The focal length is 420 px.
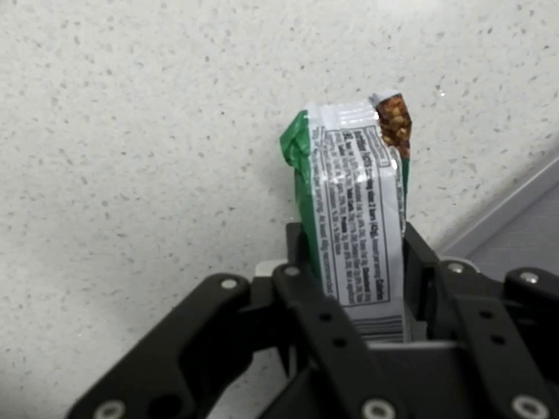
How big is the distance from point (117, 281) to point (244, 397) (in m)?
0.09

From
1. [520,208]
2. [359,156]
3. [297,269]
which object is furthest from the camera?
[520,208]

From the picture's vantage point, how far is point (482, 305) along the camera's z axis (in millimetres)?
102

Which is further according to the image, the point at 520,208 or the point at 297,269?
the point at 520,208

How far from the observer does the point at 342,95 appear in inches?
7.68

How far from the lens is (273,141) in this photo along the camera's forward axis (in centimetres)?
20.0

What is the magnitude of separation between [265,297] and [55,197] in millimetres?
137

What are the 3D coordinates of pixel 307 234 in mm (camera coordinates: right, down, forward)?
(10, 9, 155)

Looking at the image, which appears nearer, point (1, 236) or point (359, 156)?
point (359, 156)

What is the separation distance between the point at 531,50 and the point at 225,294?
0.18 m

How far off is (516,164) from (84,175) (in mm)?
207

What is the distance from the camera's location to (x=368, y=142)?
15.0cm

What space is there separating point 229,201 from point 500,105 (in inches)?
5.27

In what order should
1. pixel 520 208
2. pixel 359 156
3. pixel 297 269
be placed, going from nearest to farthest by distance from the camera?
pixel 297 269
pixel 359 156
pixel 520 208

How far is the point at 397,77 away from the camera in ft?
0.64

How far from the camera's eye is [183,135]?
19.8 cm

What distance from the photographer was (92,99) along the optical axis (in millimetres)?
194

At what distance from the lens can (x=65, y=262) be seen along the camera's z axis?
214 millimetres

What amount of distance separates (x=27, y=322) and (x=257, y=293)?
0.16 meters

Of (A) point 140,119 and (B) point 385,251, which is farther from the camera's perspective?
(A) point 140,119

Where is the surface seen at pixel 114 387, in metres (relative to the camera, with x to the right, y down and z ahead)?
(-0.032, 0.034, 0.081)

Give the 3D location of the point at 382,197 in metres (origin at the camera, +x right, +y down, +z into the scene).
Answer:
(0.035, -0.004, 0.144)

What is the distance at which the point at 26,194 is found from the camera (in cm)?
20.4
